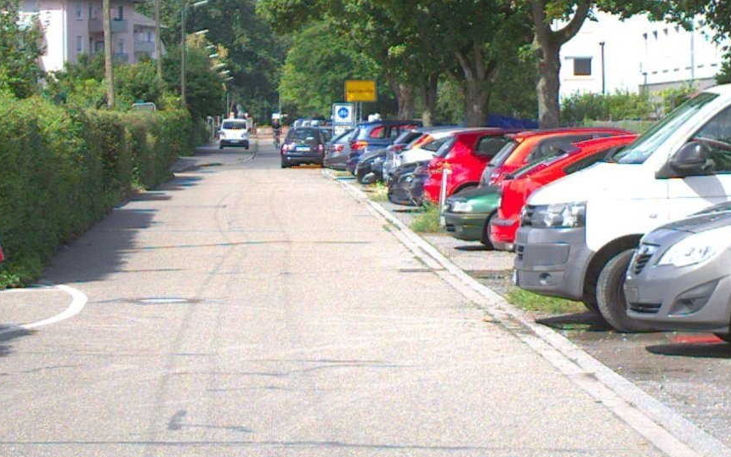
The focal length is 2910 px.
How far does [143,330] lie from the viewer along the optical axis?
22.3 meters

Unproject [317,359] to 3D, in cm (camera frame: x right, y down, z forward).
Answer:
(-32, 87, 1957)

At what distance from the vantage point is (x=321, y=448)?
1403 centimetres

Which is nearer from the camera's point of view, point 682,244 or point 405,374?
point 405,374

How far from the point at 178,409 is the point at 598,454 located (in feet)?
9.92

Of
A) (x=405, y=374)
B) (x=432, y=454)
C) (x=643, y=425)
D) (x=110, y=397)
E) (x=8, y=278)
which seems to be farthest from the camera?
(x=8, y=278)

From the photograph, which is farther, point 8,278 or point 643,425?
point 8,278

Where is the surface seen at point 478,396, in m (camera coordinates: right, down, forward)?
(0.65, 0.96, 16.86)

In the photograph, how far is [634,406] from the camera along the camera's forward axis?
1628 cm

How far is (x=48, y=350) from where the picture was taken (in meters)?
20.2

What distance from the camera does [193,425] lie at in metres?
15.1

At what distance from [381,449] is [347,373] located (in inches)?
171

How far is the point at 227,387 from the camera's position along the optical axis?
17389 mm

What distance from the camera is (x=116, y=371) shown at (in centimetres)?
1864

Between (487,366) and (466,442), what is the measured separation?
4.53 m

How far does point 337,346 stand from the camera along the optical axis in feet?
68.4

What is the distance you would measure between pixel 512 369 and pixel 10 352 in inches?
145

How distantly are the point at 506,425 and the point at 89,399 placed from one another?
267 cm

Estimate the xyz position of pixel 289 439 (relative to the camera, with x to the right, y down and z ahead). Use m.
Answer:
(-0.38, 1.04, 14.44)

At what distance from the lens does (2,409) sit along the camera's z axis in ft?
52.7

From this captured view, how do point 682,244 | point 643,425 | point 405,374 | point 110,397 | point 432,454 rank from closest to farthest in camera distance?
point 432,454, point 643,425, point 110,397, point 405,374, point 682,244

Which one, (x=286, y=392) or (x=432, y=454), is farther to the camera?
(x=286, y=392)

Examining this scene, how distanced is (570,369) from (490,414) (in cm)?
290
